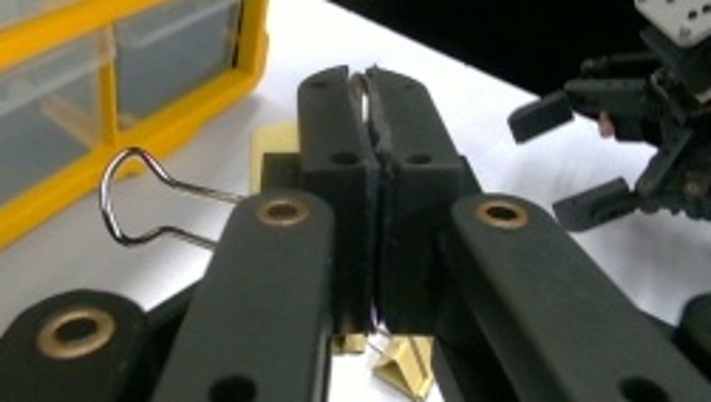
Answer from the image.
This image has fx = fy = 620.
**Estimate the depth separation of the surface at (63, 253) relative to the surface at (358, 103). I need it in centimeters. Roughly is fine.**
I'd say 21 centimeters.

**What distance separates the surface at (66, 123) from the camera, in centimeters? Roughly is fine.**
Maybe 31 centimeters.

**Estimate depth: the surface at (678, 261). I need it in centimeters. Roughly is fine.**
Around 43 centimeters.

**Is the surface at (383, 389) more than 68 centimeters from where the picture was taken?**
no

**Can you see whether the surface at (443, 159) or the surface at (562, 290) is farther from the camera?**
The surface at (443, 159), it's more distant.

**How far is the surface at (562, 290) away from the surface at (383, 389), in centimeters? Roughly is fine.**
Looks like 26 centimeters.

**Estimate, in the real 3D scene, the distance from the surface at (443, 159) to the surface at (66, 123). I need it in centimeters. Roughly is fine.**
Around 28 centimeters.

